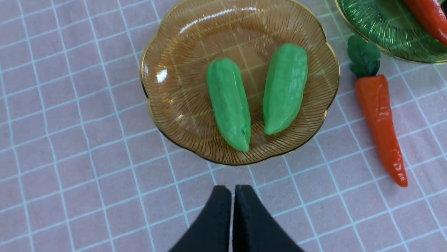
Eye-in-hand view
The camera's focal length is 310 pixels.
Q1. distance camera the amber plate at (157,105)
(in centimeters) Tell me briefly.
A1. The distance between the lens and the amber plate at (157,105) is 40.3 cm.

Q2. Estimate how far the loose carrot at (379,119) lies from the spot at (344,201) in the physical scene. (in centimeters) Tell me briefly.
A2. The straight-line distance between the spot at (344,201) and the loose carrot at (379,119) is 10.9 cm.

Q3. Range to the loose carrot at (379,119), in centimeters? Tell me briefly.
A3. From where the picture was taken, the loose carrot at (379,119) is about 38.1 cm away.

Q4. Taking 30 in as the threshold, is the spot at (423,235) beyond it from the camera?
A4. nope

